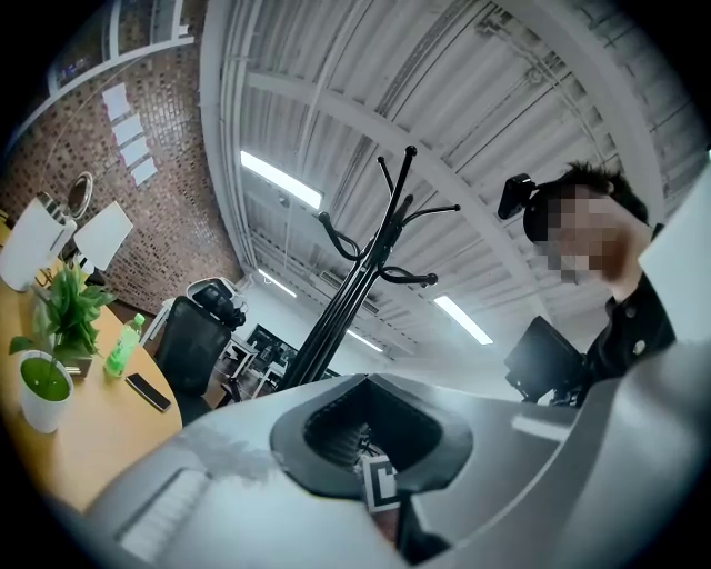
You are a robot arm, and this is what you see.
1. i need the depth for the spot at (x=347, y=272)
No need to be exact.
It's about 338 centimetres away.
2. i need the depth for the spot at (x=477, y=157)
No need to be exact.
It's about 107 centimetres away.
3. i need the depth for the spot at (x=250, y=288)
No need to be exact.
It's about 473 centimetres away.
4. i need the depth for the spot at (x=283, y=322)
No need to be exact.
It's about 482 centimetres away.
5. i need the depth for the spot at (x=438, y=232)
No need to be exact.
It's about 187 centimetres away.
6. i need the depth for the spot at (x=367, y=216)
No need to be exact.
It's about 213 centimetres away.
